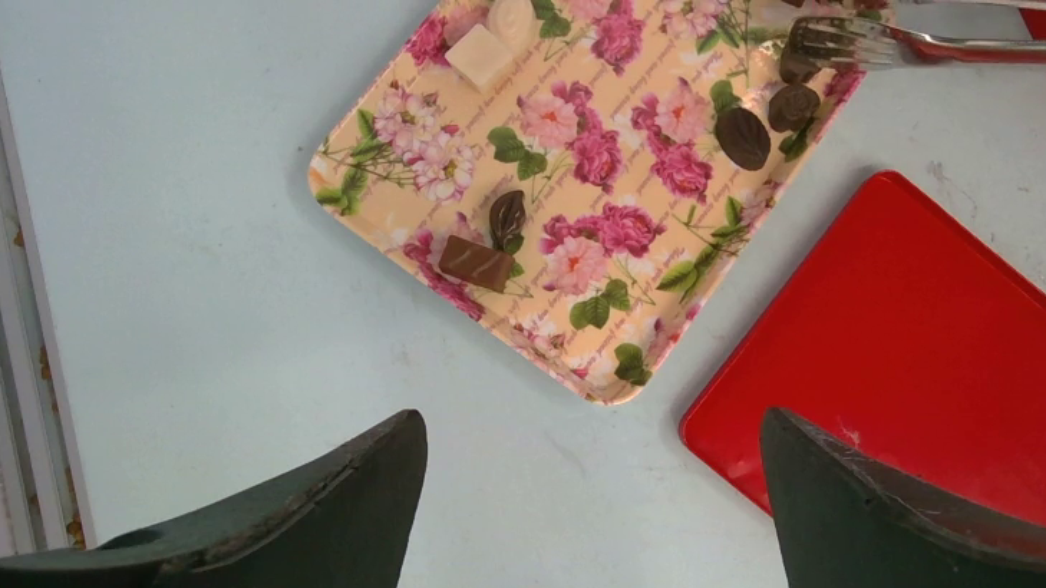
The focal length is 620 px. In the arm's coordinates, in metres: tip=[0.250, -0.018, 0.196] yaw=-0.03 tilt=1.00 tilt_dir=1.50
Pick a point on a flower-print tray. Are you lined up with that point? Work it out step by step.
Flower-print tray: at (586, 135)
Going straight down, the gripper lands at: (576, 417)
Gap right in the image ≈ 0.005 m
Gap up in the image ≈ 0.157 m
Image right, in the arm's axes = (cos(yaw), sin(yaw)) = (cos(-0.03), sin(-0.03)) = (1.000, -0.030)
Image up, in the arm's axes = (-sin(yaw), cos(yaw)) = (0.030, 1.000)
Move = gap right × image right + gap up × image up = 0.005 × (1.000, -0.030) + 0.157 × (0.030, 1.000) = (0.010, 0.157) m
Goal = tip + move = (0.250, -0.018) + (0.010, 0.157) = (0.260, 0.139) m
Length of the move = √(0.010² + 0.157²) = 0.157 m
Lined up (within 0.02 m)? 0.157 ≥ 0.02, so no
